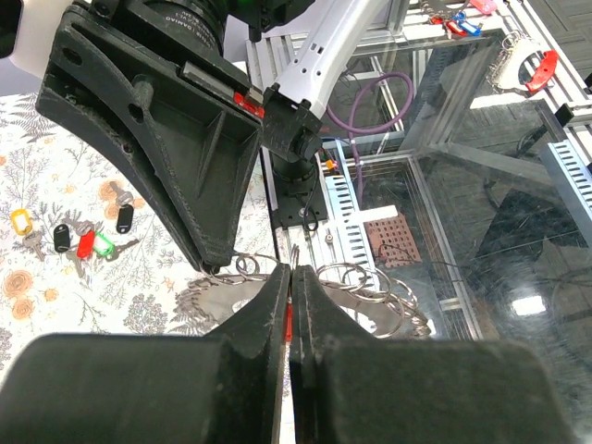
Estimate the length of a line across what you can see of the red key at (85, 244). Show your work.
Real size ≈ 4.0 cm
Endpoints: (83, 258), (88, 232)
Size in pixels = √((88 - 83)² + (258 - 232)²) = 26 px
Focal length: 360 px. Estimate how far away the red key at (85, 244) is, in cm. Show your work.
Distance from the camera = focal length × real size / size in pixels = 360 × 4.0 / 26 = 55.4 cm
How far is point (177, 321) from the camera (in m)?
0.48
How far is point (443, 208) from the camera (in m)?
0.55
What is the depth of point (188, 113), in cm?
18.7
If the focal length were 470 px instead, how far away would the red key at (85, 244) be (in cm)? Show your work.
Distance from the camera = focal length × real size / size in pixels = 470 × 4.0 / 26 = 72.3 cm
